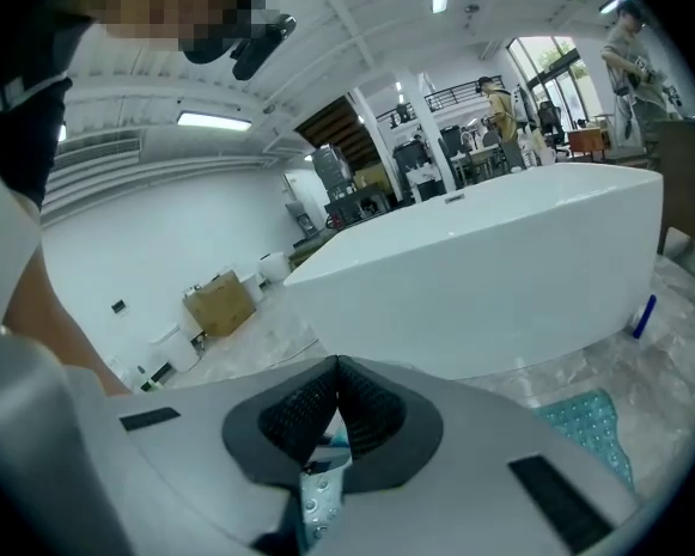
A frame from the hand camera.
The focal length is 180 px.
Is point (415, 193) less than 1.8 m away from where the picture was taken?
no
Is the bathtub seen at (498, 267) less than 0.2 m away from where the picture was taken?
no
Is point (391, 160) less than 1.4 m away from where the picture was taken?
no
Is point (317, 121) less than 6.4 m away from where the picture was taken?
yes
Is point (318, 114) less than 2 m away from where the picture was taken?
no
